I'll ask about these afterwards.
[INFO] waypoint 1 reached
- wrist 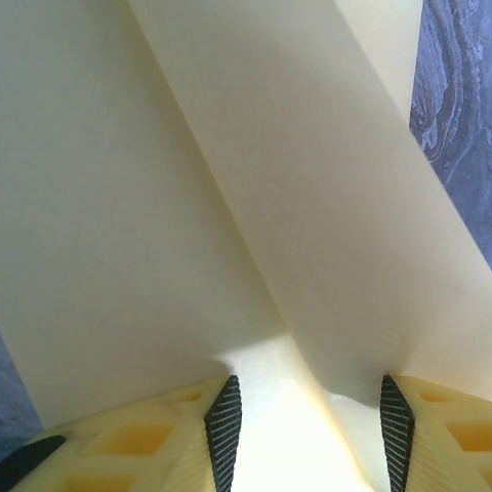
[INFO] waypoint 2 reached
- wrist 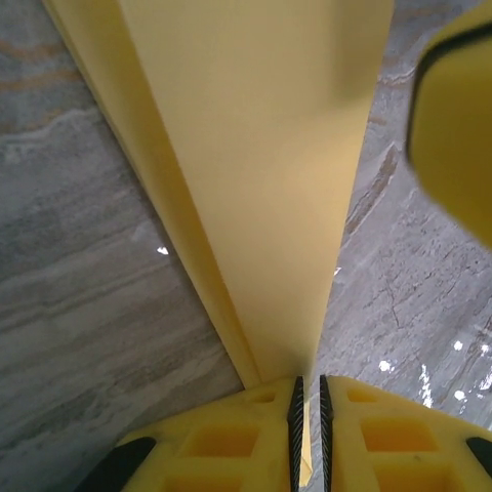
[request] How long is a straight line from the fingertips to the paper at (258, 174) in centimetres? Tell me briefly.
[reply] 5.4 cm away.
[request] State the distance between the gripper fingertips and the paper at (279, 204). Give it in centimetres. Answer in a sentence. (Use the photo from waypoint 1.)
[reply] The fingertips are 4.5 cm from the paper at (279, 204).
